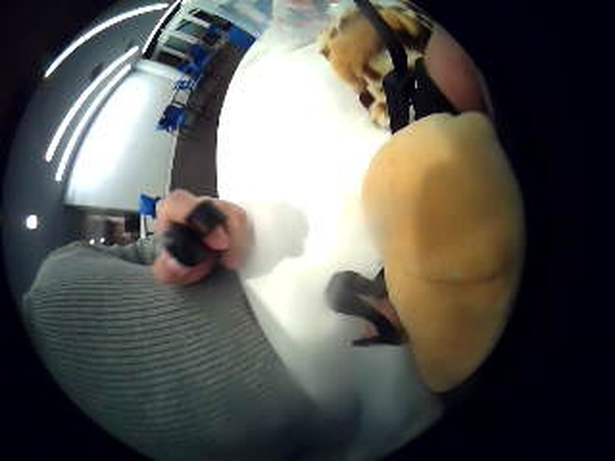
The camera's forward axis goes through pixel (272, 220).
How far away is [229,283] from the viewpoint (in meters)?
0.166

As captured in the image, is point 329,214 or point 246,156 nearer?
point 329,214

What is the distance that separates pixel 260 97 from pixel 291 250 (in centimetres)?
20.0

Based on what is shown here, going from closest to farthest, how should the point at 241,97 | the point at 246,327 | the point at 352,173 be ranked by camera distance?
the point at 352,173 → the point at 246,327 → the point at 241,97

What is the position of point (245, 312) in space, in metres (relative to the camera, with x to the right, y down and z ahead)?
(-0.030, 0.098, 0.141)

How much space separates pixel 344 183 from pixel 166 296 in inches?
7.07

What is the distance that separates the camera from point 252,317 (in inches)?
5.44

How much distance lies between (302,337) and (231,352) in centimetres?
6.1

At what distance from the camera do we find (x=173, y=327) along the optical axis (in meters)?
0.090

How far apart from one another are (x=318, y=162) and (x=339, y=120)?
3.9cm

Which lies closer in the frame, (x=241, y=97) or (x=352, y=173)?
(x=352, y=173)

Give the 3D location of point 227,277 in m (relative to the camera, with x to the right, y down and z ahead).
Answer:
(-0.056, 0.071, 0.173)

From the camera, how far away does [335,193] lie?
0.097 m

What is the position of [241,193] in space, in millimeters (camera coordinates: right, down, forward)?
(-37, -32, 170)

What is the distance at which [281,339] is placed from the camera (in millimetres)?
113

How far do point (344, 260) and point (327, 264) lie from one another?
0.042ft

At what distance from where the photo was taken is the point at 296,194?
0.389ft

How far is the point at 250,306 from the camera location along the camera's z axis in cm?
14.7

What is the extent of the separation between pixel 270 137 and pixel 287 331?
0.622 feet

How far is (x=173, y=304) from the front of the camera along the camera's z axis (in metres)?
0.110

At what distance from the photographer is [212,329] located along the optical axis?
0.108 meters

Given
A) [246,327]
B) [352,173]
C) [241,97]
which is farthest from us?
[241,97]

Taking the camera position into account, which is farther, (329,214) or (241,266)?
(241,266)
